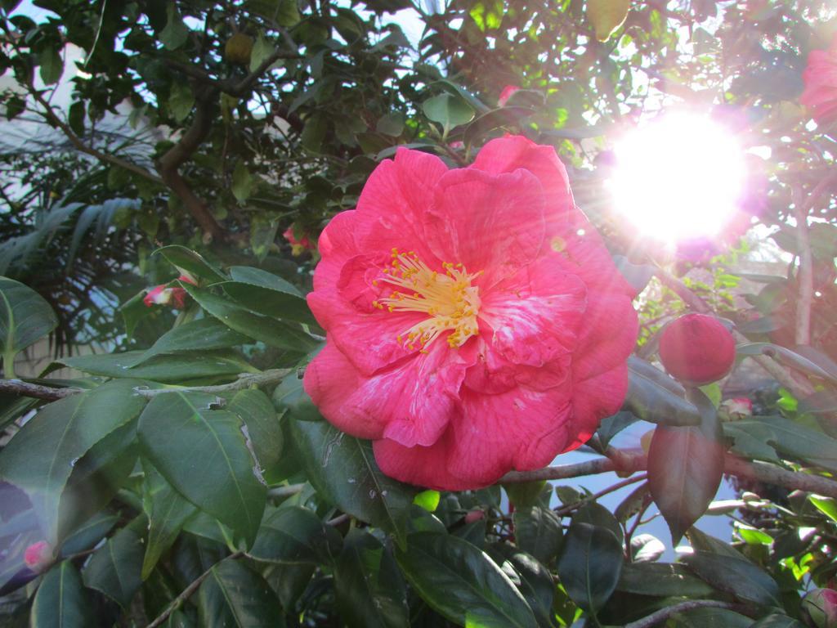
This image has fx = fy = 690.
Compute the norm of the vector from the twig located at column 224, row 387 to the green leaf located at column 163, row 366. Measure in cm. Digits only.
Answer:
2.5
